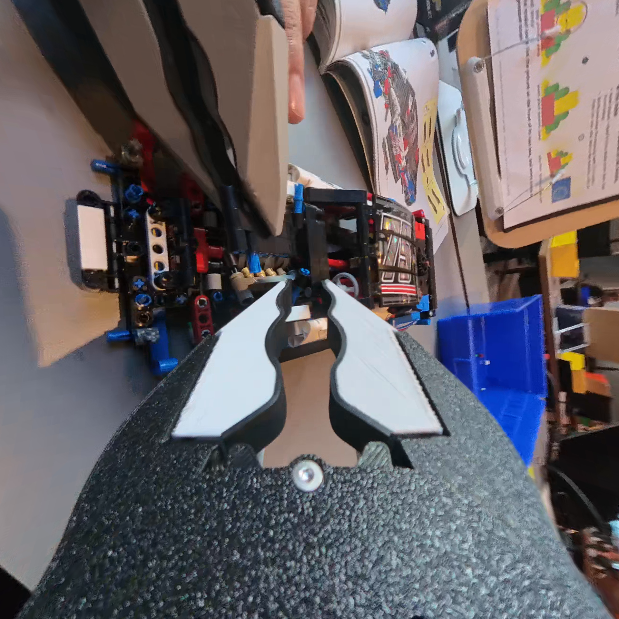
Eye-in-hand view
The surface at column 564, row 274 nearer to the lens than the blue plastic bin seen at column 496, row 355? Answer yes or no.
no
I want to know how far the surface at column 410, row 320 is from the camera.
9.5 in
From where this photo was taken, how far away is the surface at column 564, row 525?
27.1 in
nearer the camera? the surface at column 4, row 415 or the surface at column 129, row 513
the surface at column 129, row 513
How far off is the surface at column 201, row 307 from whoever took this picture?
5.1 in
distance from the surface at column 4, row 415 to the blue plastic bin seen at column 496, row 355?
28.2 in
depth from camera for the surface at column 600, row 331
56.9 in
